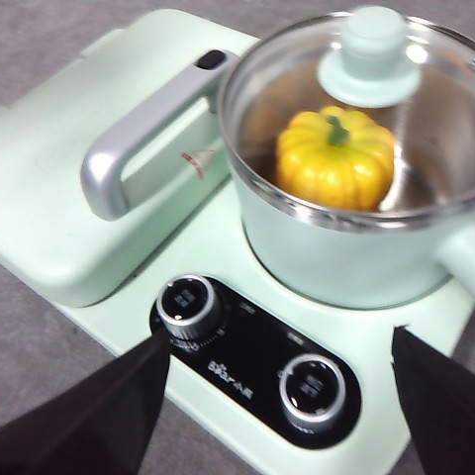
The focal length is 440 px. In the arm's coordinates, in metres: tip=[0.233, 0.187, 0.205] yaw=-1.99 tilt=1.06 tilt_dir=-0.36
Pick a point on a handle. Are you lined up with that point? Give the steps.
Handle: at (107, 157)
Where the gripper would land, going straight down: (308, 457)
Offset right in the picture ≈ -0.104 m
Offset up in the picture ≈ 0.140 m
Picture right, in the arm's axes = (cos(yaw), sin(yaw)) = (cos(-1.99), sin(-1.99)) = (-0.407, -0.913)
Picture up, in the arm's axes = (-sin(yaw), cos(yaw)) = (0.913, -0.407)
Move = offset right × picture right + offset up × picture up = -0.104 × (-0.407, -0.913) + 0.140 × (0.913, -0.407) = (0.170, 0.038) m
Goal = tip + move = (0.233, 0.187) + (0.170, 0.038) = (0.403, 0.225) m
Distance to move = √(0.170² + 0.038²) = 0.174 m
Lined up (within 0.02 m)? 0.174 ≥ 0.02, so no
